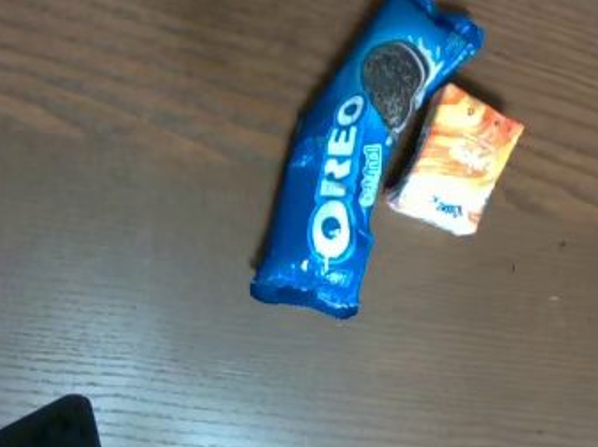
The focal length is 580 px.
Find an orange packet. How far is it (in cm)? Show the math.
Position in the image: (440, 196)
Edge pixels: (428, 220), (484, 103)
Span in pixels = √((484 - 428)² + (220 - 103)²) = 130 px
True span ≈ 7.1 cm
Distance = focal length × true span / span in pixels = 580 × 7.1 / 130 = 31.7 cm
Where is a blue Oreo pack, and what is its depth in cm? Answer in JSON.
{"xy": [417, 45], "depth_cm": 30.5}
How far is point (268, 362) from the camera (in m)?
0.330
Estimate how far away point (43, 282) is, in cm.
29.3
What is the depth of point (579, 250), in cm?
38.2
